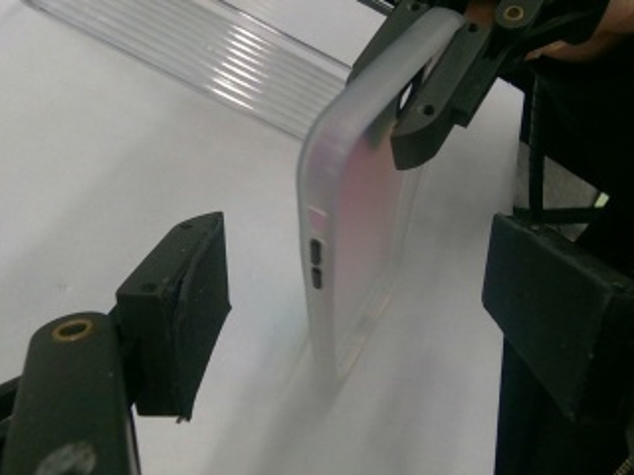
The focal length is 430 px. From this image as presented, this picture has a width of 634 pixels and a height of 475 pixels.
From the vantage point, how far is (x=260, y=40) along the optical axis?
1.174 ft

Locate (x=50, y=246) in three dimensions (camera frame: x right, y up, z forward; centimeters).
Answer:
(-13.7, -0.5, 21.8)

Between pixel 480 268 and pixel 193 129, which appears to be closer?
pixel 193 129

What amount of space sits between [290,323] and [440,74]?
0.16m

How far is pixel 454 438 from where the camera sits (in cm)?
24.0

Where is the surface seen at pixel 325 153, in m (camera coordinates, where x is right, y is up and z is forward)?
(0.003, 0.024, 0.123)

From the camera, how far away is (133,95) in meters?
0.29

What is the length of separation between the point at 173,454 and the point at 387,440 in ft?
0.35

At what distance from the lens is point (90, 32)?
0.985 ft

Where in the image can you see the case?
(359, 228)

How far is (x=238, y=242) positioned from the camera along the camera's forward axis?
0.26m

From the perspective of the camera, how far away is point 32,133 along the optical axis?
24.7 cm

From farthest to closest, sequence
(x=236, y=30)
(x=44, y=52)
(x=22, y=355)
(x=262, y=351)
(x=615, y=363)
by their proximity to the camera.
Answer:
(x=236, y=30) → (x=44, y=52) → (x=262, y=351) → (x=22, y=355) → (x=615, y=363)

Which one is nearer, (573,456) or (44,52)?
(573,456)

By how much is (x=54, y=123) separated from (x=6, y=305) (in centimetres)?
11.7

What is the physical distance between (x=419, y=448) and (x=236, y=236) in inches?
6.14

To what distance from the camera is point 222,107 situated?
0.31 meters

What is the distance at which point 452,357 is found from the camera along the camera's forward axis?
0.27 metres
